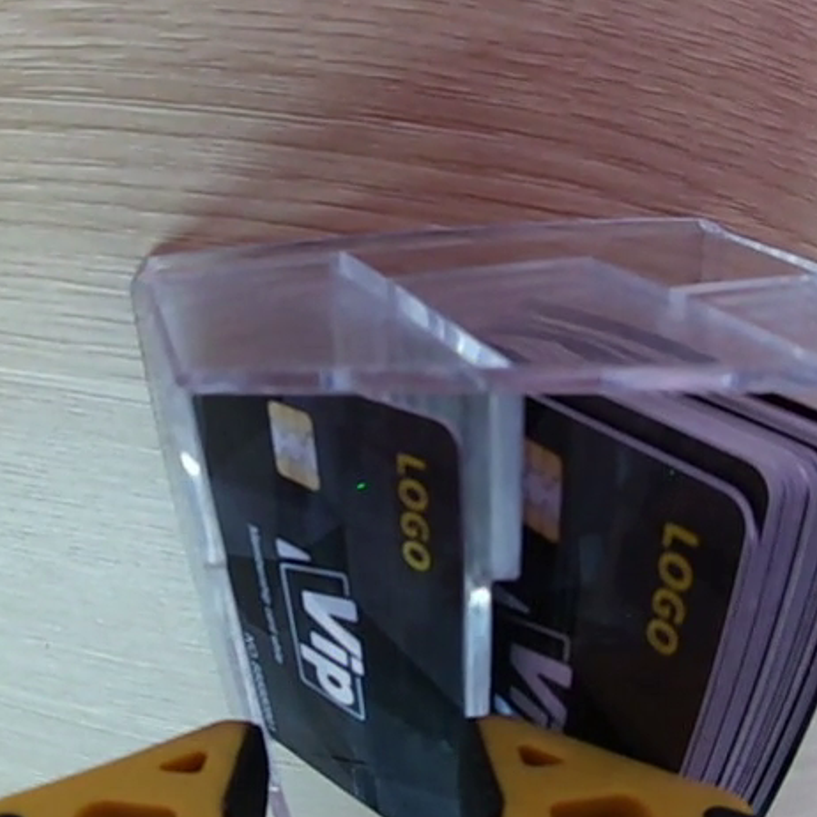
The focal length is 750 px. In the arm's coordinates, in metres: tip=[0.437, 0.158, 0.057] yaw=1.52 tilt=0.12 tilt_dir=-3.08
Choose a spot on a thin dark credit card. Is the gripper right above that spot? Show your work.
Thin dark credit card: pixel (610, 621)
Spot straight below the gripper: (369, 703)
Offset right in the picture ≈ 0.025 m
Offset up in the picture ≈ 0.029 m
Picture right, in the arm's axes = (cos(yaw), sin(yaw)) = (cos(1.52), sin(1.52)) = (0.051, 0.999)
Picture up, in the arm's axes = (-sin(yaw), cos(yaw)) = (-0.999, 0.051)
Move = offset right × picture right + offset up × picture up = 0.025 × (0.051, 0.999) + 0.029 × (-0.999, 0.051) = (-0.028, 0.026) m
New position = tip + move = (0.437, 0.158) + (-0.028, 0.026) = (0.409, 0.184) m
Length of the move = √((-0.028)² + 0.026²) = 0.038 m
Lined up (within 0.02 m)? 0.038 ≥ 0.02, so no
